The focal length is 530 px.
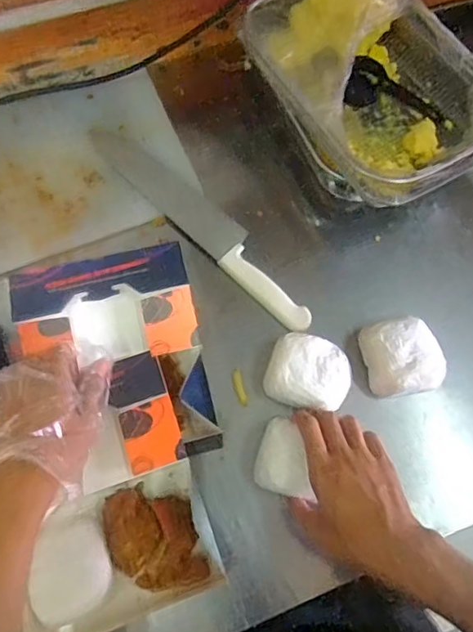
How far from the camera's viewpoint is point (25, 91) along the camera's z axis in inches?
25.42

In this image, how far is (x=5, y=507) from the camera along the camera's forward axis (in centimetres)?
35.4

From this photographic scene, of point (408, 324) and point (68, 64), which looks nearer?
point (408, 324)

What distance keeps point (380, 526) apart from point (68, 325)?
0.33 metres

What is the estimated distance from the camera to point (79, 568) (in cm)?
50.0

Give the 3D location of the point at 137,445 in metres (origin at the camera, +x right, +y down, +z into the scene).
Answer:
(-0.093, 0.120, 0.504)

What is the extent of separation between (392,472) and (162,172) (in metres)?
0.41

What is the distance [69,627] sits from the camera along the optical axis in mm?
482

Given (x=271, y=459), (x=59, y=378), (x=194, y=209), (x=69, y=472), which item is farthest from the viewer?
(x=194, y=209)

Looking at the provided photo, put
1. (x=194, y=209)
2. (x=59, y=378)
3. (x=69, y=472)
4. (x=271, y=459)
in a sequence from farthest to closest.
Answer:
1. (x=194, y=209)
2. (x=271, y=459)
3. (x=59, y=378)
4. (x=69, y=472)

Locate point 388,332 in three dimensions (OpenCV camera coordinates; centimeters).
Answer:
(15.6, 1.5, 55.9)

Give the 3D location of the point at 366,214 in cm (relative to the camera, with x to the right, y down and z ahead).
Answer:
(16.0, -12.7, 65.3)

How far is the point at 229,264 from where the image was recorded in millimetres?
610

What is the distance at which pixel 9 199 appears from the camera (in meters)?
0.62

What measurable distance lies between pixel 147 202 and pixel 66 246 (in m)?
0.11

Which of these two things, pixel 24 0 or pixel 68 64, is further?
pixel 68 64

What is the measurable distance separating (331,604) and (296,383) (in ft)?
0.66

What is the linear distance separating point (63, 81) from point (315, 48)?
0.32m

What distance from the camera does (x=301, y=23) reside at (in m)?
0.59

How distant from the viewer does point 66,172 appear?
2.059 ft

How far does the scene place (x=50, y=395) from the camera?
0.42 metres

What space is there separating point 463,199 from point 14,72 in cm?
57.2

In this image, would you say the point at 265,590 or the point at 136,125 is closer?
the point at 265,590
